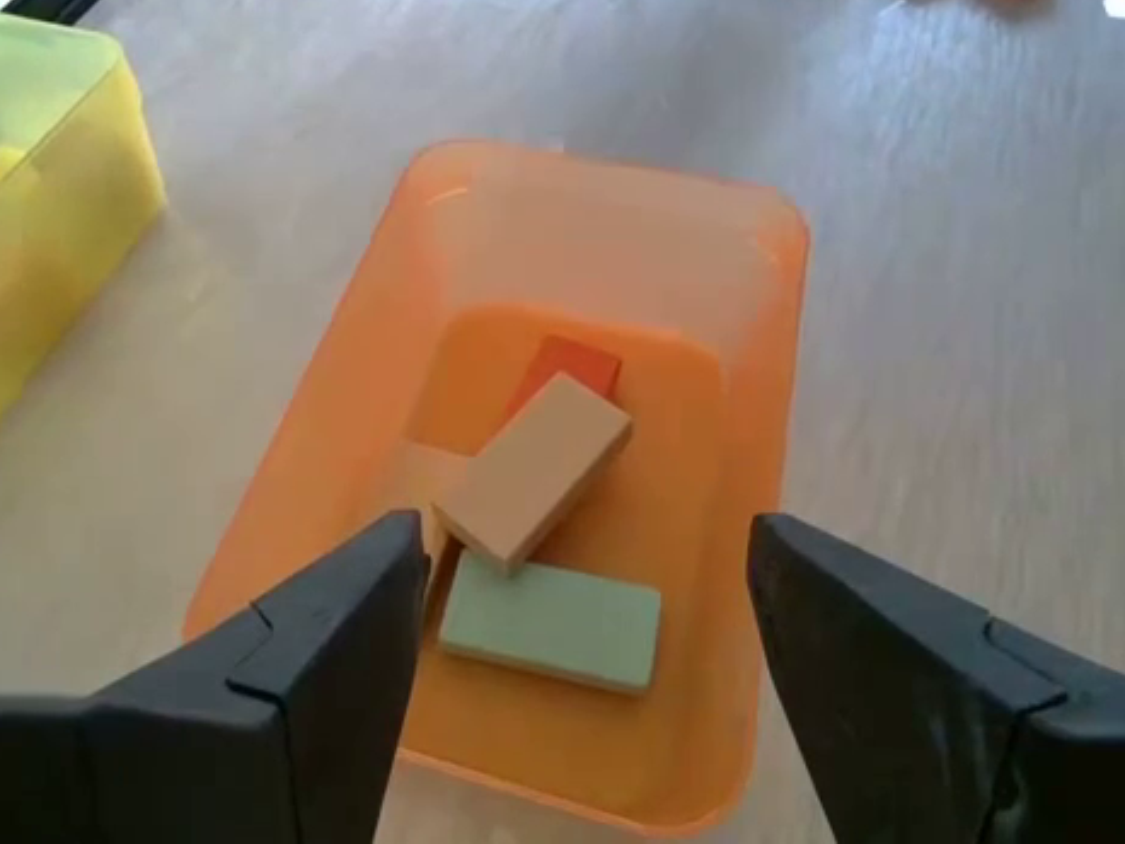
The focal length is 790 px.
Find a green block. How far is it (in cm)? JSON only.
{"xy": [552, 622], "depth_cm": 22.2}
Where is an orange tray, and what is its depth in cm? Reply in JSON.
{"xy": [538, 243], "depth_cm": 27.4}
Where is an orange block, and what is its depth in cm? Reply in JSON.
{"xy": [564, 356], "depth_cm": 27.2}
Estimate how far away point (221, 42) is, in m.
0.401
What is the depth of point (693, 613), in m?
0.239
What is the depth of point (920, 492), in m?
0.259
